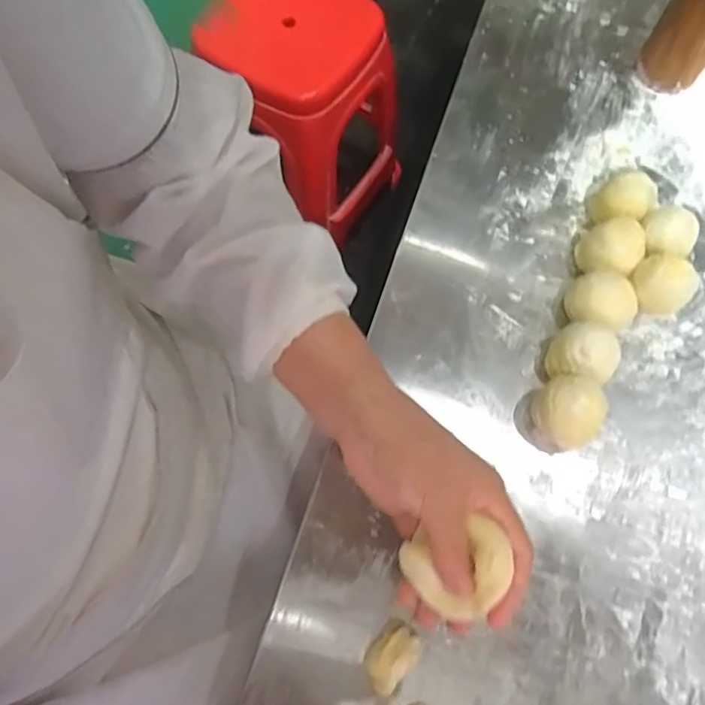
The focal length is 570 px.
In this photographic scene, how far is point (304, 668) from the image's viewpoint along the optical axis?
397 millimetres

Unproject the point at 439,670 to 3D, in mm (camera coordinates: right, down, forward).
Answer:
(60, 220, 393)

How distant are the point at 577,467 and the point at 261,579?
0.28m

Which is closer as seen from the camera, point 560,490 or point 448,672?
point 448,672

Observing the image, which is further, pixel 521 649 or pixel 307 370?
pixel 521 649

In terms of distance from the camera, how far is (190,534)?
1.564ft

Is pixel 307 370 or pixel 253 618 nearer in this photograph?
pixel 307 370

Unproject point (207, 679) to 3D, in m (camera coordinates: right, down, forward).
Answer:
(-0.116, 0.261, 0.454)

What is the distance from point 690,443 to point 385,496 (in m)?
0.27

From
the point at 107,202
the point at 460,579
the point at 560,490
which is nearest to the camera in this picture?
the point at 460,579

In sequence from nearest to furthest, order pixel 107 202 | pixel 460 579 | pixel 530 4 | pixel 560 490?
pixel 460 579
pixel 107 202
pixel 560 490
pixel 530 4

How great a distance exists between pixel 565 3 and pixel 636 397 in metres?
0.44

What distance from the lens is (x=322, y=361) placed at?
34.6cm

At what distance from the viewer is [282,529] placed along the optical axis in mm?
507

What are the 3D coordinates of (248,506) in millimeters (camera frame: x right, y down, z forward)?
(-93, 138, 509)

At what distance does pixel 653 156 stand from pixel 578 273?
0.16 meters

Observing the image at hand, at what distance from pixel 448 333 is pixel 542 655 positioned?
0.25m

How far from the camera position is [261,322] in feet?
1.12

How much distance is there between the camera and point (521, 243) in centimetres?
50.7

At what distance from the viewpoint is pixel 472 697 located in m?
0.39

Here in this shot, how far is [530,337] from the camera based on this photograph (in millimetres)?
475

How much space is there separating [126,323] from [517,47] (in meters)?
0.49

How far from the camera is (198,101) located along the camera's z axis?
1.127ft
